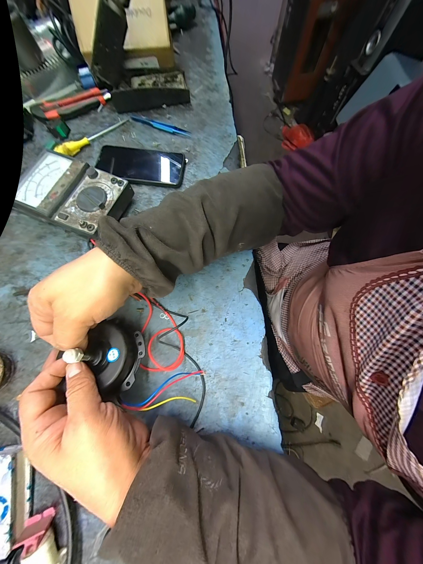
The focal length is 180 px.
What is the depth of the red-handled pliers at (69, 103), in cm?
37.9
